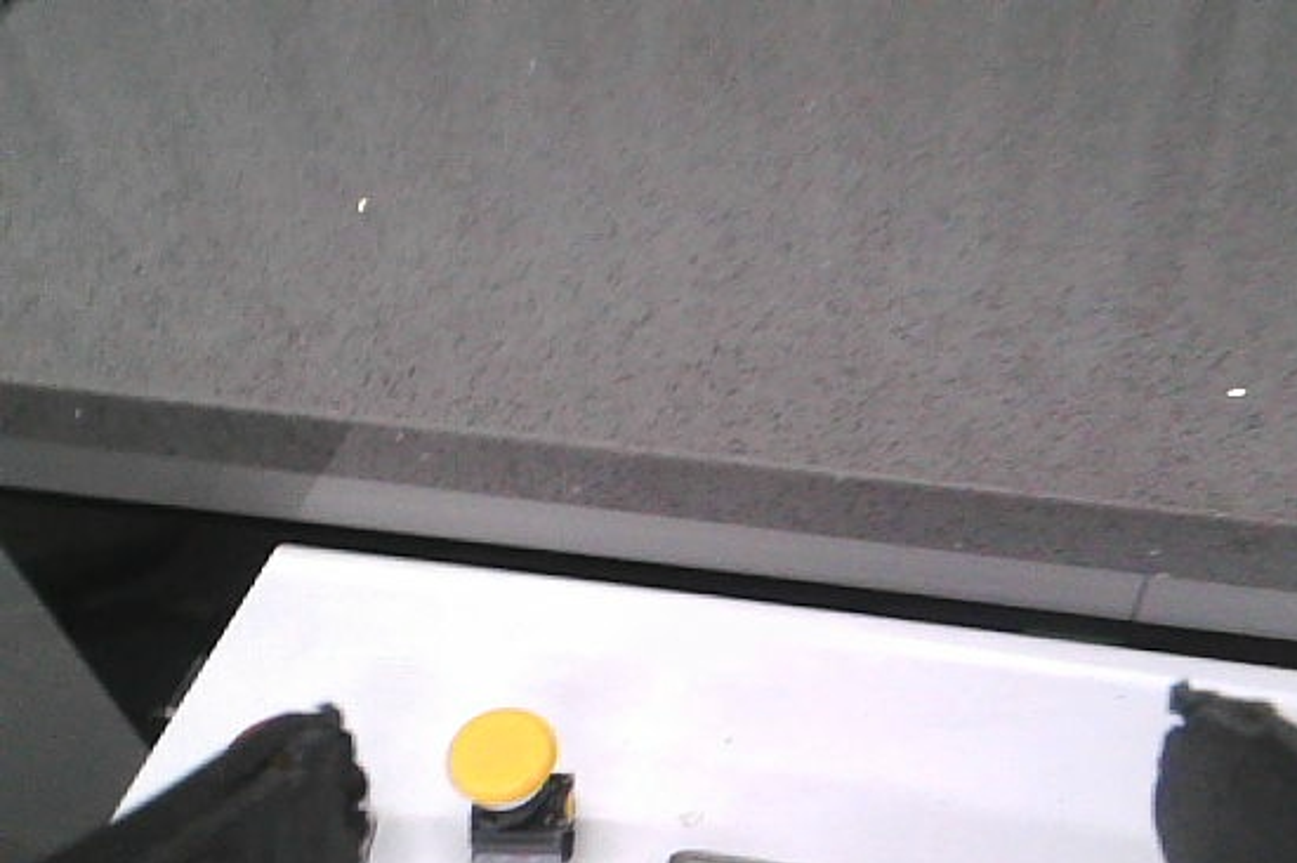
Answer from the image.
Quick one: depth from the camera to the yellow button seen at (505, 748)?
411 millimeters from the camera.
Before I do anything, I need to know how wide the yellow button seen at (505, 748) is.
Something like 37 millimeters.
